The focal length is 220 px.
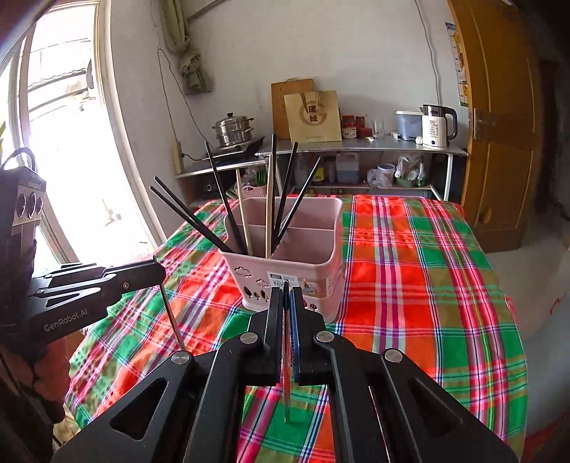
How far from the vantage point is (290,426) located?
17.2 cm

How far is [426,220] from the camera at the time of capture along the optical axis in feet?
1.387

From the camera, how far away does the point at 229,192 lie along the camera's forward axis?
142.6cm

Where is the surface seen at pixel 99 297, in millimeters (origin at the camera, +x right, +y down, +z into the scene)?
(-110, 35, 94)

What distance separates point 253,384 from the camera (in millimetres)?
65

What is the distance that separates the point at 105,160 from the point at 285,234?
5.181 feet

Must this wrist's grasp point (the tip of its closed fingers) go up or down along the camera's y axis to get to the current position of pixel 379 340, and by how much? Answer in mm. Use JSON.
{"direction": "down", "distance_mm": 92}

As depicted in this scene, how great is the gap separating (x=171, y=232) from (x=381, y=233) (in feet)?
4.711

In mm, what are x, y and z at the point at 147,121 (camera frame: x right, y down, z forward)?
(-882, -765, 1071)

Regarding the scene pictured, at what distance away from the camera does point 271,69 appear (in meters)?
1.235

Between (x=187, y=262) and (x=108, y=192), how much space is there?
128.35 inches

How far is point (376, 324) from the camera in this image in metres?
0.257

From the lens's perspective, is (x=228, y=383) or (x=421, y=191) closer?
(x=228, y=383)

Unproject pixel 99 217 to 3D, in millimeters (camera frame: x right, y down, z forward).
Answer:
(-3158, -377, 2770)

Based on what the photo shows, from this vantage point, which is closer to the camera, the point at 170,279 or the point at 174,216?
the point at 170,279

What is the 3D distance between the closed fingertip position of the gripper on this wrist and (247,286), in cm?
18.2

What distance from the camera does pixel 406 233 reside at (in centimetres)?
40.7

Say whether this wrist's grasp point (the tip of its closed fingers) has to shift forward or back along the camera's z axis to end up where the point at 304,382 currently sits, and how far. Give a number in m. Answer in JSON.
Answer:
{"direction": "back", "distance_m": 0.062}

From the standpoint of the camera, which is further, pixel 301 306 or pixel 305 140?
pixel 305 140

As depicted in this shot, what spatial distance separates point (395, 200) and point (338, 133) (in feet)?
2.756

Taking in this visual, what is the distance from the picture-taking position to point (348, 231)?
1.465 ft

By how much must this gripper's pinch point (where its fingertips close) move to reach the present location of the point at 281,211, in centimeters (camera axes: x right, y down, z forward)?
(-0.3, -6.6, 10.8)

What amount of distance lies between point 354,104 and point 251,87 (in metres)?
0.767

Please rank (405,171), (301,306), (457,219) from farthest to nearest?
(405,171) > (457,219) > (301,306)

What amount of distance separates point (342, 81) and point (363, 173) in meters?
0.683

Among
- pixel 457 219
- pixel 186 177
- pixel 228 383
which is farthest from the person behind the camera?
pixel 186 177

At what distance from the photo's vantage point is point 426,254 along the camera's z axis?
13.49 inches
